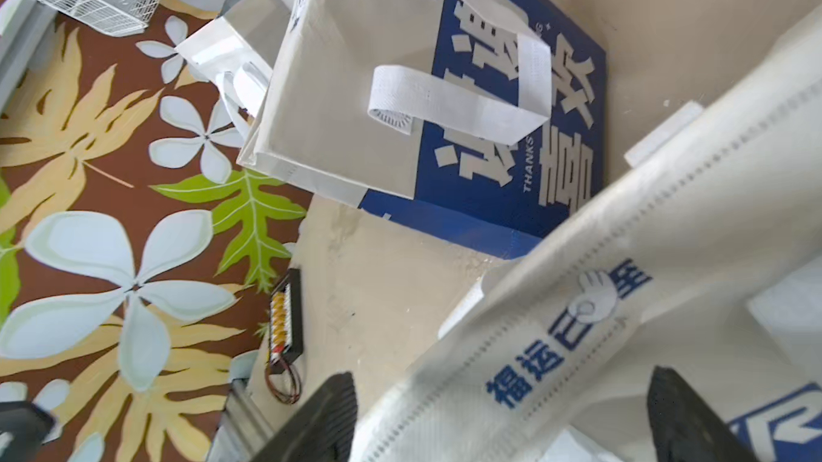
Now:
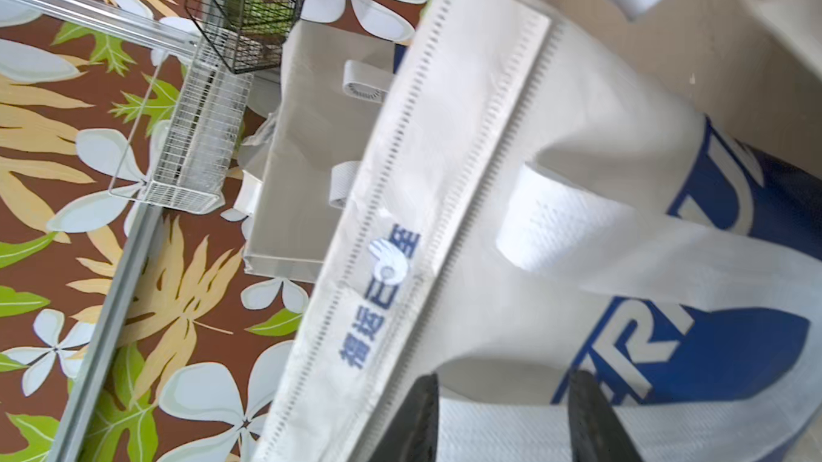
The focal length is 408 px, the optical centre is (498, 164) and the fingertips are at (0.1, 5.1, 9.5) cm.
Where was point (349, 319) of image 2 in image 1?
[515, 351]
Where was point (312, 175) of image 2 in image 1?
[350, 69]
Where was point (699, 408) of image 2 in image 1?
out of view
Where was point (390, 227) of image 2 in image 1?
[620, 261]
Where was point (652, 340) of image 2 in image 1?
[805, 425]
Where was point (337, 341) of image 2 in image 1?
[487, 371]
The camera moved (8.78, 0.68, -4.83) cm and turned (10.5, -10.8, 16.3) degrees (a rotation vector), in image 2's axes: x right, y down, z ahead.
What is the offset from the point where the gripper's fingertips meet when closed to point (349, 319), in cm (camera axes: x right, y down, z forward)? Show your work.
Match in image 1: (515, 351)
Lens distortion: small
Corrected for the turn = (515, 351) rotated by (-10.5, 10.8, -16.3) degrees = (672, 434)
Parallax in x = 672 − 349 = 323 px
Pixels from centre = 672 − 498 = 174 px
Depth = (focal length × move right − pixels from centre × move ahead) / parallax = (408 × 8.78 − 174 × (-4.83)) / 323 = (3582.24 − (-840.42)) / 323 = 4422.66 / 323 = 13.7 cm
Right of the camera ≈ -5.0 cm
Down from the camera ≈ 4.9 cm
From the fingertips = (right, down, depth) − fingertips = (-5.0, 4.9, 13.7) − (0.1, 5.1, 9.5) = (-5.1, -0.2, 4.2) cm
Between the fingers? no
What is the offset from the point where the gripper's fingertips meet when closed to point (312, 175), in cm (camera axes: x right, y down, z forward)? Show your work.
Match in image 1: (350, 69)
Lens distortion: small
Corrected for the turn = (350, 69) rotated by (-10.5, 10.8, -16.3) degrees = (424, 179)
Parallax in x = 424 − 312 = 112 px
Pixels from centre = 424 − 498 = -74 px
Depth = (focal length × move right − pixels from centre × move ahead) / parallax = (408 × 8.78 − (-74) × (-4.83)) / 112 = (3582.24 − 357.42) / 112 = 3224.82 / 112 = 28.8 cm
Right of the camera = (x − centre x) × depth / focal length = (312 − 498) × 28.8 / 408 = -13.1 cm
Down from the camera = (y − centre y) × depth / focal length = (175 − 164) × 28.8 / 408 = 0.8 cm
From the fingertips = (right, down, depth) − fingertips = (-13.1, 0.8, 28.8) − (0.1, 5.1, 9.5) = (-13.2, -4.3, 19.3) cm
Between the fingers? no
